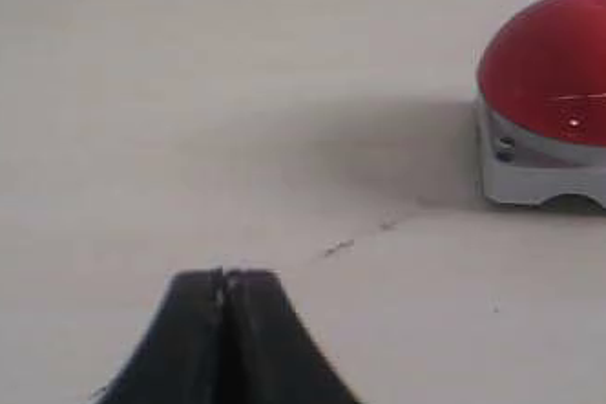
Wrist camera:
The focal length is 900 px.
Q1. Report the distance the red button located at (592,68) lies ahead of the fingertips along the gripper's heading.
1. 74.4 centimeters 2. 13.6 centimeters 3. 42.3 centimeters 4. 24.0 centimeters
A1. 4. 24.0 centimeters

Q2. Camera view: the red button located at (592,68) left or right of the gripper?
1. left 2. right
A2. 2. right

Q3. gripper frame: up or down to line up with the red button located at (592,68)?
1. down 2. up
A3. 1. down

